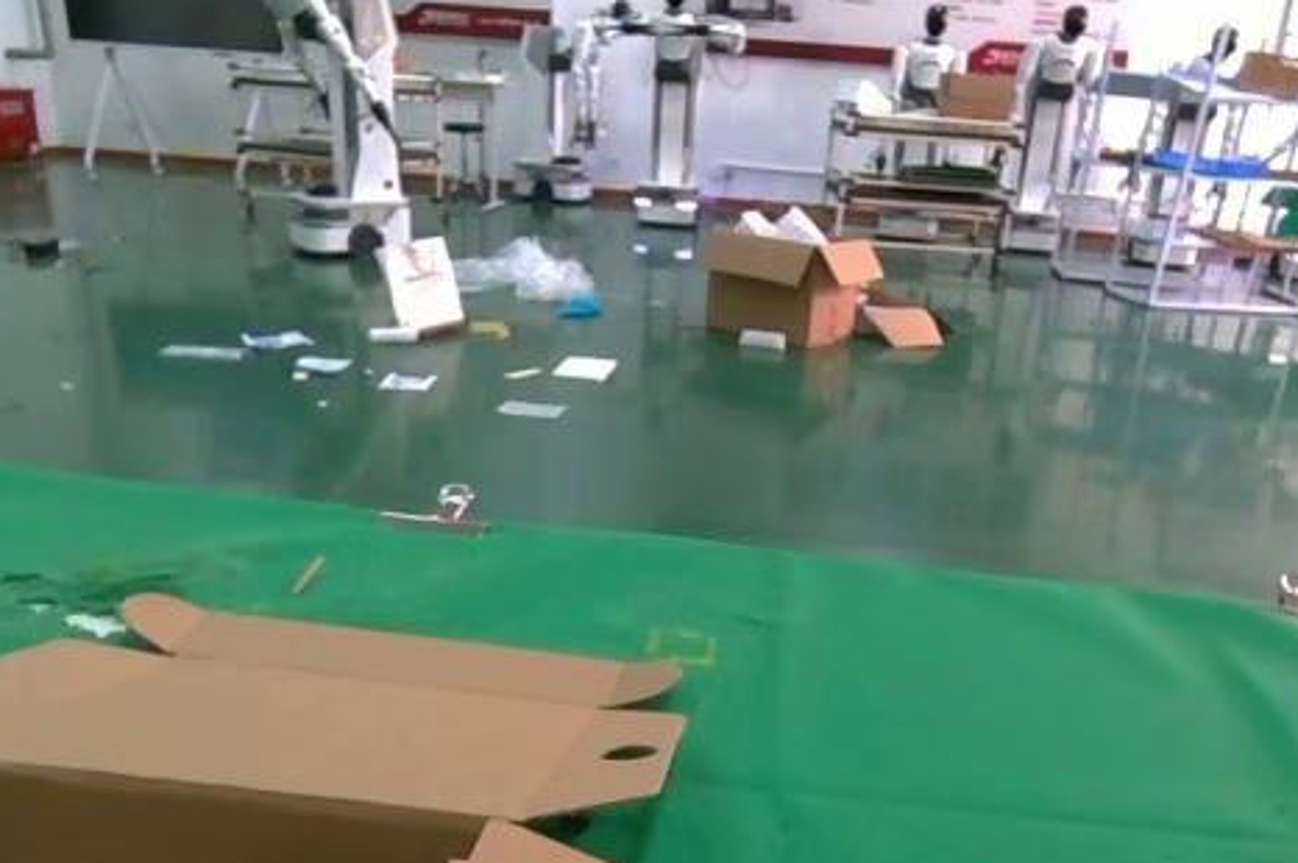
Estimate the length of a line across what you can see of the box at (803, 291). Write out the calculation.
Physical span ≈ 58.5 cm
Edge pixels: (708, 283), (855, 296)
Span in the image = sqrt((855 - 708)^2 + (296 - 283)^2) = 148 px
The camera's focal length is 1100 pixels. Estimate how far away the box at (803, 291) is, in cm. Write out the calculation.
Depth = focal length * physical span / span in the image = 1100 * 58.5 / 148 = 434.8 cm
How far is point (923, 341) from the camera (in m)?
4.461
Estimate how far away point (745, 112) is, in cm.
600.0
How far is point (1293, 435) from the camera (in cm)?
366.8
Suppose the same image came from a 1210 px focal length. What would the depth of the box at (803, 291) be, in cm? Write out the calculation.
Depth = focal length * physical span / span in the image = 1210 * 58.5 / 148 = 478.3 cm
